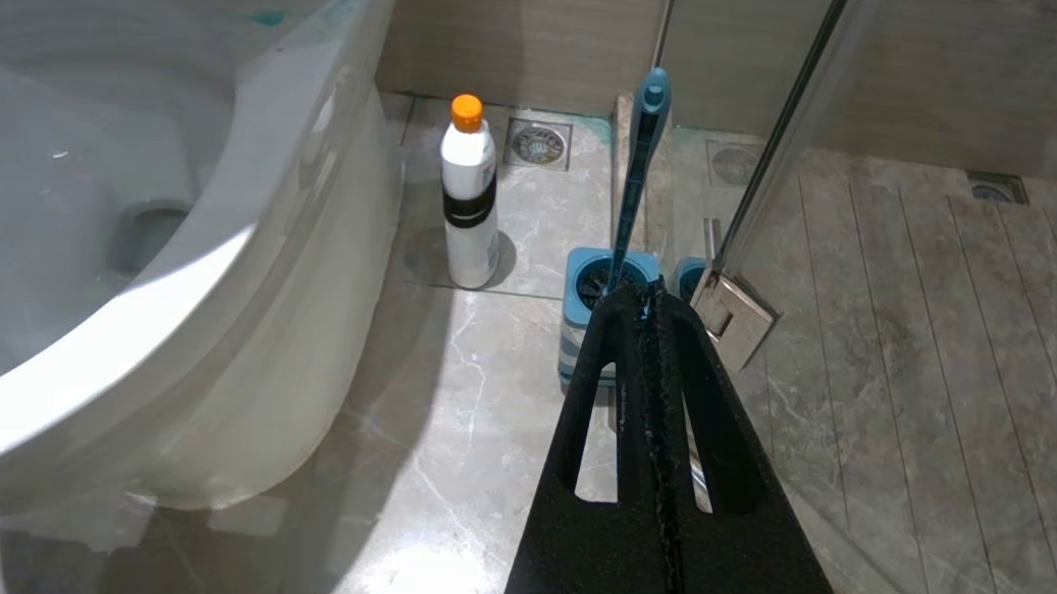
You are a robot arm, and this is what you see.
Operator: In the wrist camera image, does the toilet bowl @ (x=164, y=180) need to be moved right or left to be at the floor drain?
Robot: right
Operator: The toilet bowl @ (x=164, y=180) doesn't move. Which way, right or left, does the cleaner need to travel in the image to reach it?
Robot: left
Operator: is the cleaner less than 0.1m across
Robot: yes
